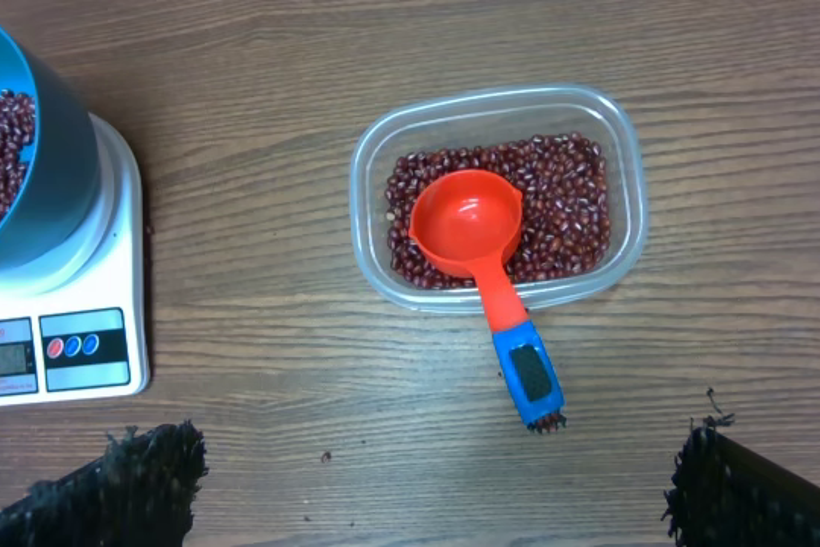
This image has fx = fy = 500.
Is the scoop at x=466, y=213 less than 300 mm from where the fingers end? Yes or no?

Yes

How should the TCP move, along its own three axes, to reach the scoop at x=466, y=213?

13 mm right, then 23 mm down, then 221 mm forward

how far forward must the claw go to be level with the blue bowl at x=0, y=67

288 mm

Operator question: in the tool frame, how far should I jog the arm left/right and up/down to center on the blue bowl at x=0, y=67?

305 mm left, then 59 mm up

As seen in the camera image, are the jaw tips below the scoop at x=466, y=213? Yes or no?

Yes

